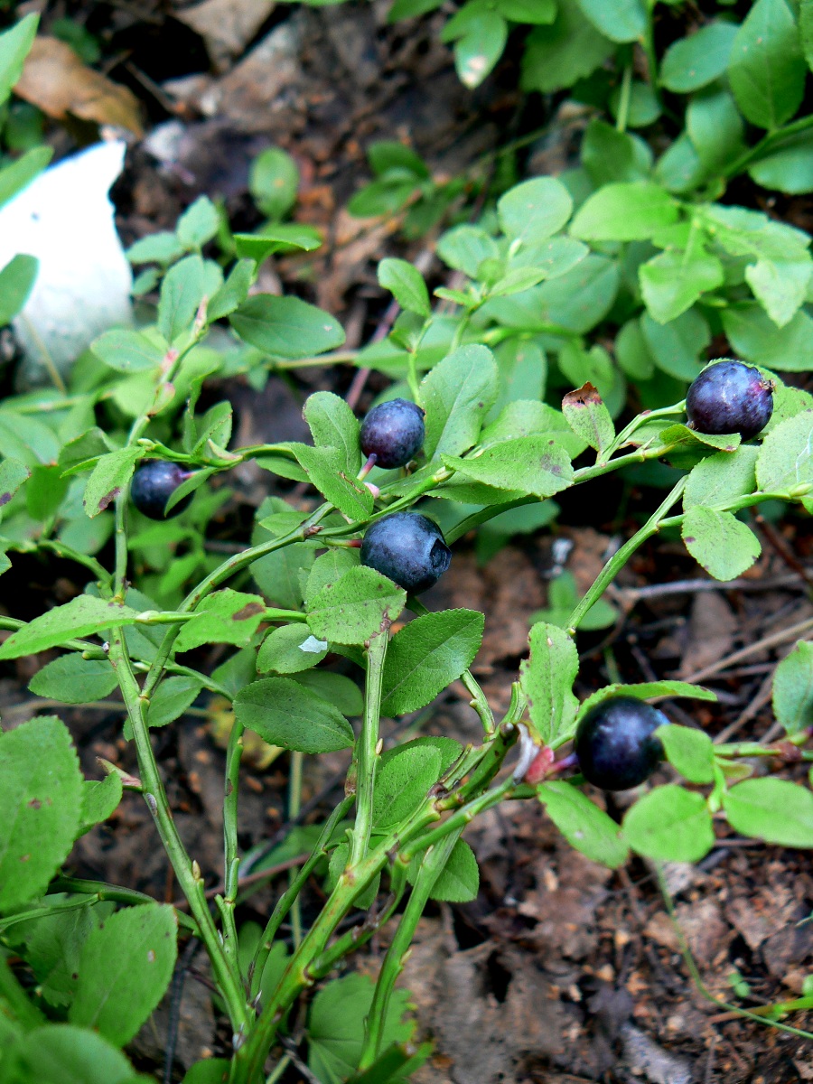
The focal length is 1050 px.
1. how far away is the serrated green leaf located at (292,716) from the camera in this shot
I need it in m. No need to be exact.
Looks like 0.10m.
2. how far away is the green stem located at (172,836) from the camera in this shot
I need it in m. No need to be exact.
Looks like 0.09m.
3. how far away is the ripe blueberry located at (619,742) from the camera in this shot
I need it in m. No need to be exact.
Looks like 0.08m.
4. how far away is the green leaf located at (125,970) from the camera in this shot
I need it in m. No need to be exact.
Looks like 0.08m.
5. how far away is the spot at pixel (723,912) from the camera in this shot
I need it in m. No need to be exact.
Looks like 0.13m.
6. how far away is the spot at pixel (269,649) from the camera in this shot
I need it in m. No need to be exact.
Looks like 0.10m.
